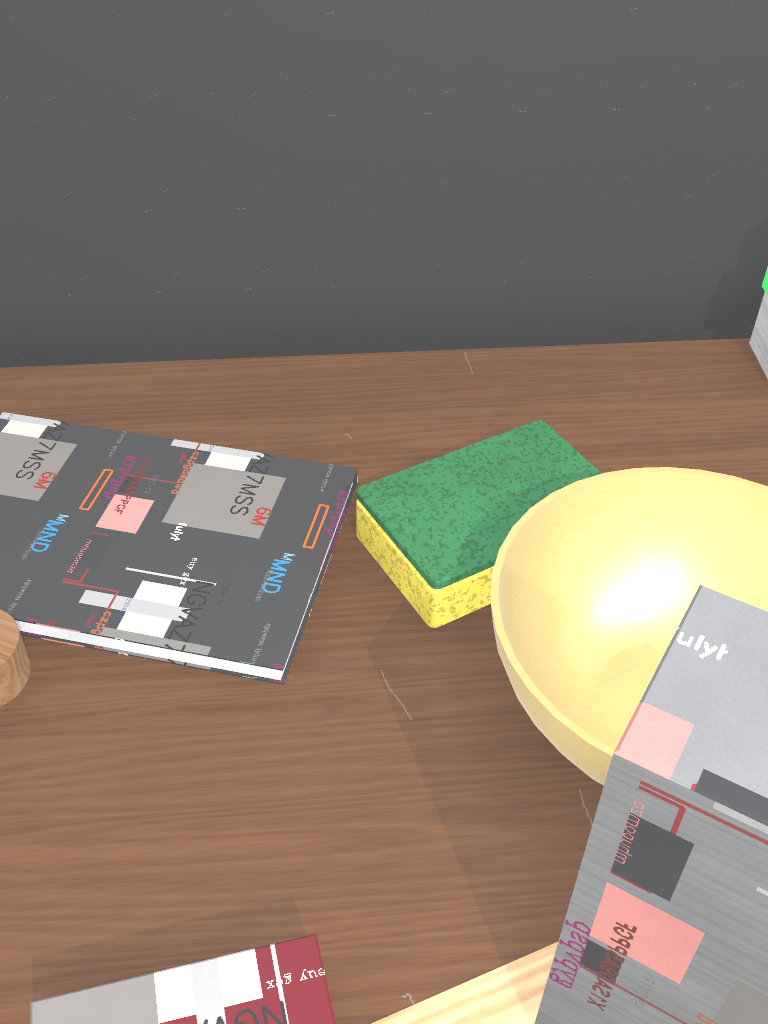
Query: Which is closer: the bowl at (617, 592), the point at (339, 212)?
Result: The bowl at (617, 592).
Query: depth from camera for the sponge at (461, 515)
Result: 18.9 in.
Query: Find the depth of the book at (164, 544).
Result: 19.4 in.
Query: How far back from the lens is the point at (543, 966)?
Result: 14.2 in.
